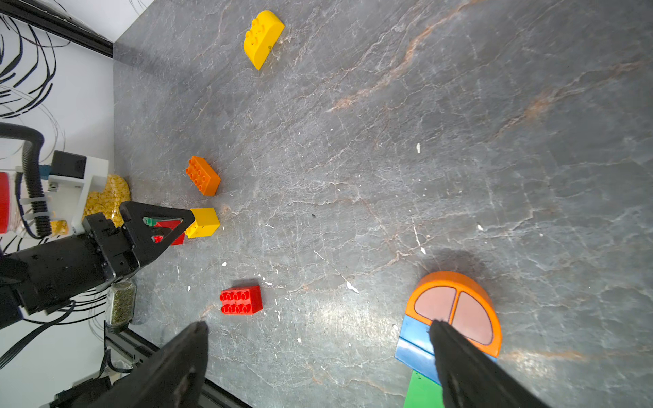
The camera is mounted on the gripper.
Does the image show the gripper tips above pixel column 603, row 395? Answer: yes
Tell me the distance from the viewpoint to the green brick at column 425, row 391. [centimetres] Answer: roughly 18.3 centimeters
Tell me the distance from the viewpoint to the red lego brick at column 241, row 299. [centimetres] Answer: roughly 31.7 centimeters
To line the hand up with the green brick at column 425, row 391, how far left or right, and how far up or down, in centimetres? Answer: right by 8.4 centimeters; down by 12.0 centimeters
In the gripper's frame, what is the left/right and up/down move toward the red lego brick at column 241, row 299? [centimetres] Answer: left by 11.1 centimeters; down by 16.5 centimeters
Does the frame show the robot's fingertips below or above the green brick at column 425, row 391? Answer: above
